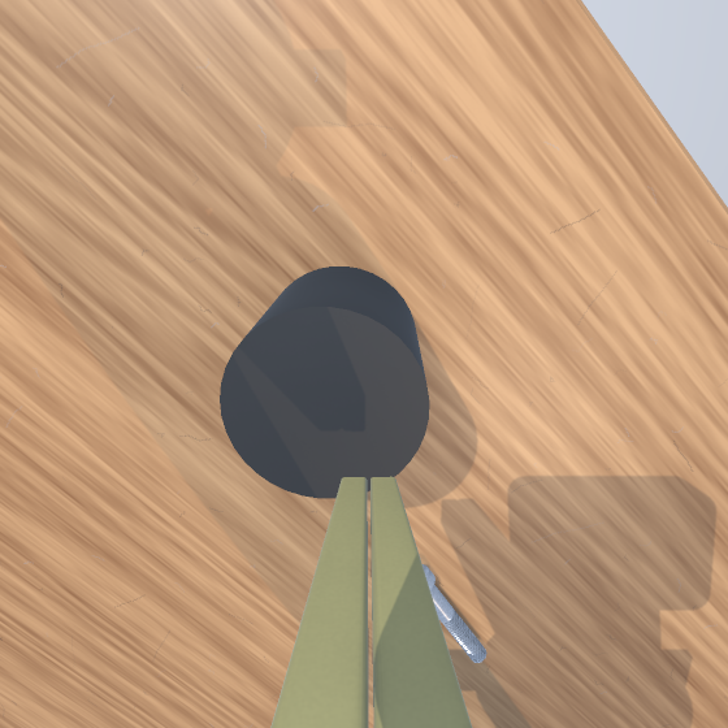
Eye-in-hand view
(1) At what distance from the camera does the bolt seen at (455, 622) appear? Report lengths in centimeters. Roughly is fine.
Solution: approximately 23 centimeters
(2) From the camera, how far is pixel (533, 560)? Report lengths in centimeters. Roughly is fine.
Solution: approximately 23 centimeters
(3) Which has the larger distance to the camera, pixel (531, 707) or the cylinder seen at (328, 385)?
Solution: pixel (531, 707)
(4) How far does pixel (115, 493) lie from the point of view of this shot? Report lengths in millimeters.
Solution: approximately 227 millimeters
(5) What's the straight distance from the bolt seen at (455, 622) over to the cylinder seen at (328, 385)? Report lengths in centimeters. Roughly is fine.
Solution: approximately 15 centimeters
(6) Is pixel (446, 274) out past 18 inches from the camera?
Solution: nope
